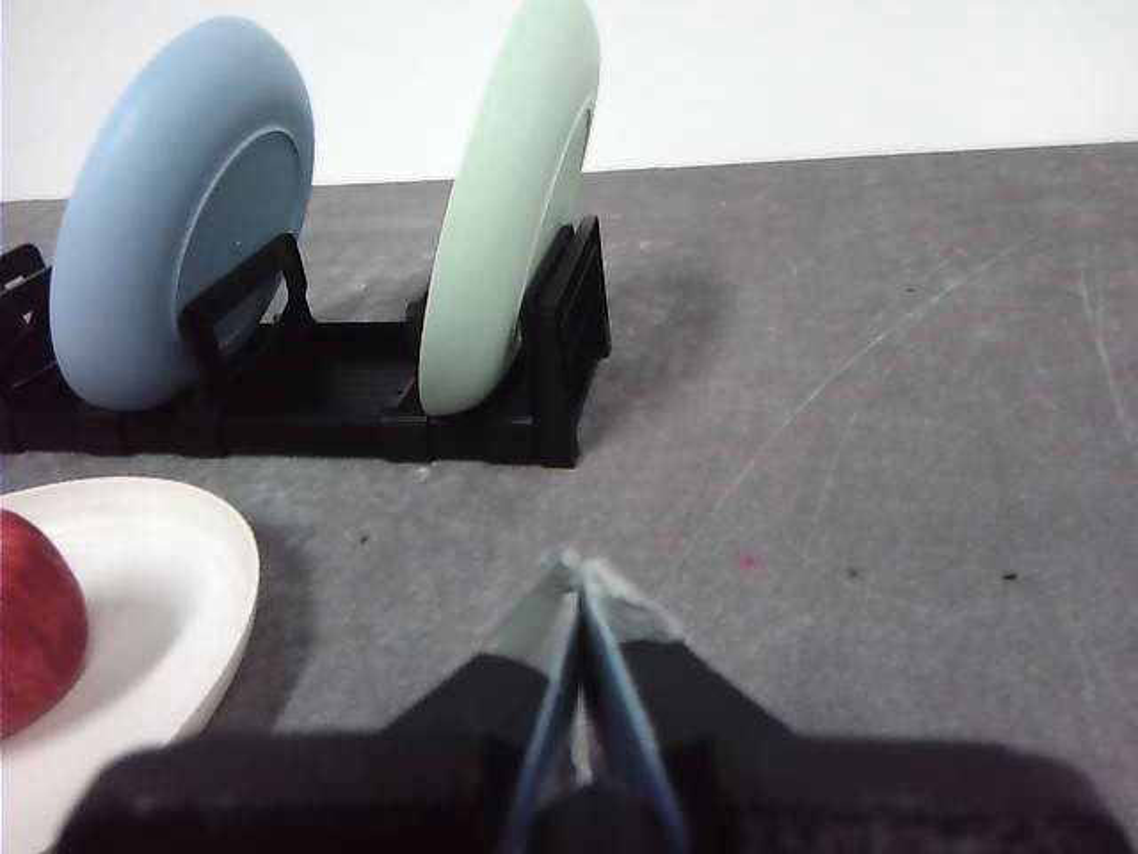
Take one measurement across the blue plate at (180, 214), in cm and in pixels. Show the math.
Actual span ~ 17.9 cm
Edges: (62, 376), (287, 54)
Span in the image = sqrt((287 - 62)**2 + (376 - 54)**2) = 393 px
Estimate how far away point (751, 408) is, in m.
0.391
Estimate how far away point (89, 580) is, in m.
0.324
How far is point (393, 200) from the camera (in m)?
0.740
